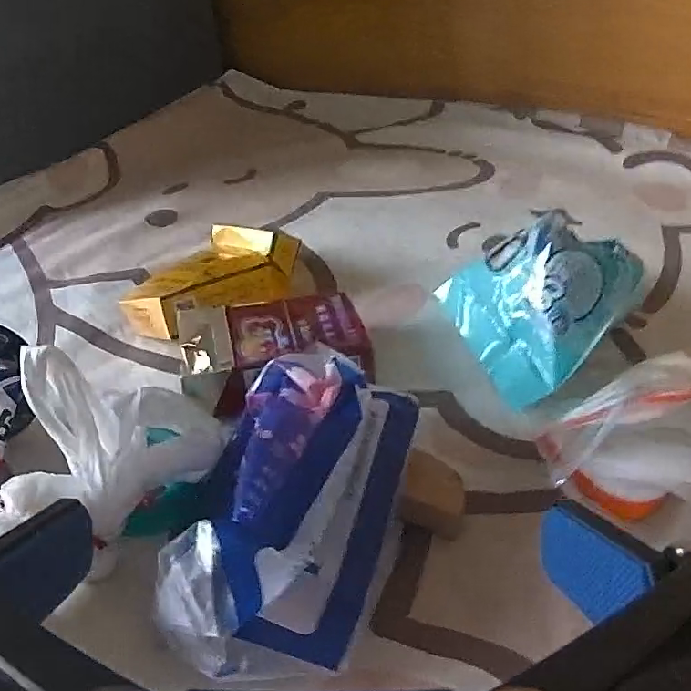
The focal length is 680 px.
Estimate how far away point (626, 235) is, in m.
0.398
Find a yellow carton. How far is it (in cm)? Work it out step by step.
Location: (245, 263)
Endpoints: (122, 309), (299, 242)
Span in pixels = sqrt((299 - 122)^2 + (309 - 242)^2) = 189 px
True span ≈ 10.5 cm
Distance from the camera = focal length * true span / span in pixels = 680 * 10.5 / 189 = 37.8 cm
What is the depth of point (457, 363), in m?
0.320
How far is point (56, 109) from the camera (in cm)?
54.8
